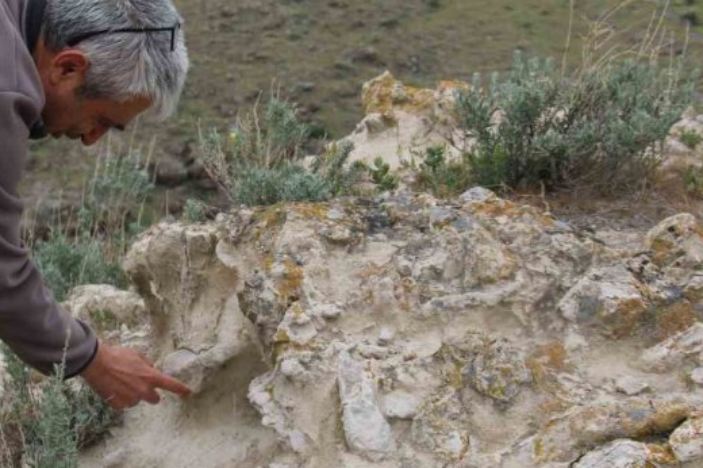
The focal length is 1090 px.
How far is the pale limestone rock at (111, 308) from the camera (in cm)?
428.9
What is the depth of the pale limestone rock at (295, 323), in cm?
280.5
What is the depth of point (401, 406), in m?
2.60
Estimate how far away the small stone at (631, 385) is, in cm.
259.3
